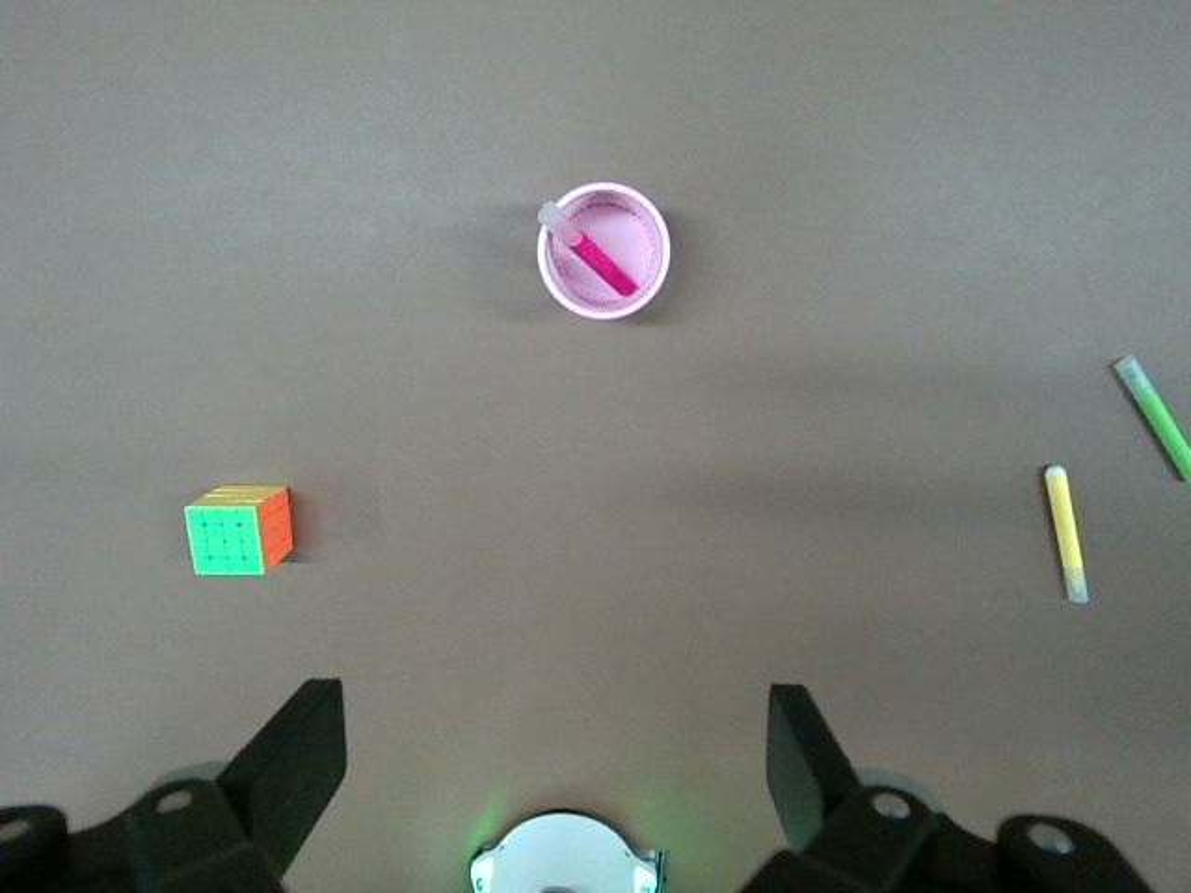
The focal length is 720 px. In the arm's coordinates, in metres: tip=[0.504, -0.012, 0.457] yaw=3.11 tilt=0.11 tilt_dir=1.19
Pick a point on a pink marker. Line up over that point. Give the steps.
Pink marker: pixel (551, 218)
Spot straight below the gripper: (608, 426)
Offset right in the picture ≈ -0.031 m
Offset up in the picture ≈ 0.155 m
Picture right, in the arm's axes = (cos(yaw), sin(yaw)) = (cos(3.11), sin(3.11)) = (-1.000, 0.032)
Picture up, in the arm's axes = (-sin(yaw), cos(yaw)) = (-0.032, -1.000)
Move = offset right × picture right + offset up × picture up = -0.031 × (-1.000, 0.032) + 0.155 × (-0.032, -1.000) = (0.026, -0.156) m
Target = tip + move = (0.504, -0.012) + (0.026, -0.156) = (0.530, -0.168) m
Distance to move = √(0.026² + (-0.156)²) = 0.158 m
Lined up to begin with (within 0.02 m)? 0.158 ≥ 0.02, so no
